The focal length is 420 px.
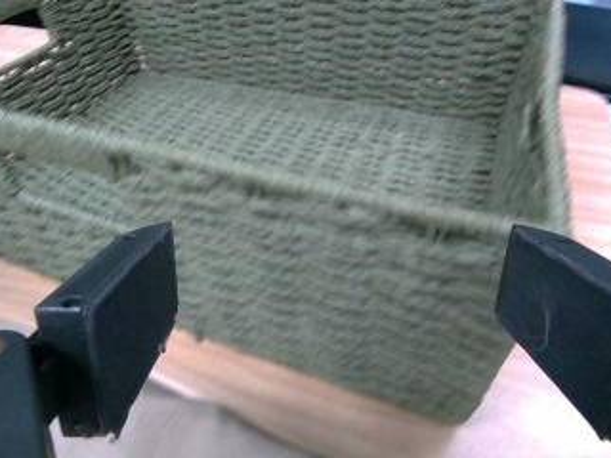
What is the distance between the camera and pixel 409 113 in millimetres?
365

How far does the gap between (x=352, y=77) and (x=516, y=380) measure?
270 mm

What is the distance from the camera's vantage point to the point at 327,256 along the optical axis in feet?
0.464

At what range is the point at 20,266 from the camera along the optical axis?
0.852ft

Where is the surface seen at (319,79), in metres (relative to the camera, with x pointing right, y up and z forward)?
(0.013, 0.136, 0.377)

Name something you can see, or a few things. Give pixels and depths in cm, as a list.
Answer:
- basket (291, 237): 14.2 cm

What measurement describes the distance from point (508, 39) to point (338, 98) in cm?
14.4

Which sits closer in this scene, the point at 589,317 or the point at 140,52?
the point at 589,317

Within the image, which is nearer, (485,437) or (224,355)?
(485,437)

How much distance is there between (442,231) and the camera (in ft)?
0.386

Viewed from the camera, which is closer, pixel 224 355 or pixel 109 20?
pixel 224 355

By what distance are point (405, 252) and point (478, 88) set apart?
0.849ft

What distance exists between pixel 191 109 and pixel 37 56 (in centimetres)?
13.1

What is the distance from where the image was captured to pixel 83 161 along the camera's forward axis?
6.29 inches

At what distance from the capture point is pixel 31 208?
20.6 cm

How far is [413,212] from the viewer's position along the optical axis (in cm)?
11.6

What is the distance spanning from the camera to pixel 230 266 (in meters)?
0.168

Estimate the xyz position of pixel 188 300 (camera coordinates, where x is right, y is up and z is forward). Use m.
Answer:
(-0.057, -0.035, 0.200)
